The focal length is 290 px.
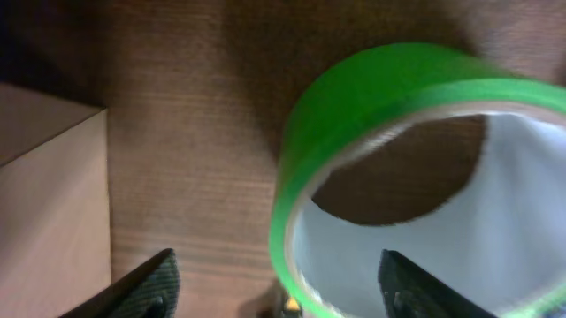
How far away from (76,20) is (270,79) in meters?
0.07

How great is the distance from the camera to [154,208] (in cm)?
14.2

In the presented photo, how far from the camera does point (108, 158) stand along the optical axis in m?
0.13

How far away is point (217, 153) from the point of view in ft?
0.41

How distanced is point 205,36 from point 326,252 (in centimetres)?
9.2

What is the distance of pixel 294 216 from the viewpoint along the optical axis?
7.2 centimetres

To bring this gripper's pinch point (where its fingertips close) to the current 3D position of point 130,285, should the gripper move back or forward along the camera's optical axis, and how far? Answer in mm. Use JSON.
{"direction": "back", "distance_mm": 28}

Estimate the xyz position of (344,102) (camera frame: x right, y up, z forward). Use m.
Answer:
(0.015, 0.013, 0.069)

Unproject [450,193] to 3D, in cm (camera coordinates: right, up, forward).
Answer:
(7.5, -1.5, 12.6)

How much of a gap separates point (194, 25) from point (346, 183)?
8.7cm

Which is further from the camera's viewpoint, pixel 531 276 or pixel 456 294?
pixel 531 276

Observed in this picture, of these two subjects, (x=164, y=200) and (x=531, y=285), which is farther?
(x=164, y=200)

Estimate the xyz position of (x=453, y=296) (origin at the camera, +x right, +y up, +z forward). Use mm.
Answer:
(38, -31, 63)

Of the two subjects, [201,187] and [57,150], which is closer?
[57,150]

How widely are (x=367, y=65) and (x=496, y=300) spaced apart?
0.09 metres

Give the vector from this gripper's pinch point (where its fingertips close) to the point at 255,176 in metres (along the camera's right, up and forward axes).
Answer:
(-0.011, 0.027, 0.034)

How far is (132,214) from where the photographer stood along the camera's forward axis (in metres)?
0.14

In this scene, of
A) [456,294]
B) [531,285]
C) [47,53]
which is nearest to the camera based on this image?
[456,294]

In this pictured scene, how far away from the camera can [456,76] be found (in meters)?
0.06

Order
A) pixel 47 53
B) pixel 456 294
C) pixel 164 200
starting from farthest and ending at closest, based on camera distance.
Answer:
pixel 164 200 > pixel 47 53 > pixel 456 294

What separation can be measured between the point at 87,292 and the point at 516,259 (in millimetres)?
186

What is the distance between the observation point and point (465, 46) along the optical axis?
97 mm

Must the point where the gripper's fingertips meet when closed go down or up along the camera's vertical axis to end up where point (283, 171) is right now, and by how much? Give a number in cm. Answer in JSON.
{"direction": "up", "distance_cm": 3.1}

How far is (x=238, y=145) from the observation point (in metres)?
0.12

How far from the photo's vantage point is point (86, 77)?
0.11 meters

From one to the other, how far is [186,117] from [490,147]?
123 millimetres

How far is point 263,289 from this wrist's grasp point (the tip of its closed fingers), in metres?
0.09
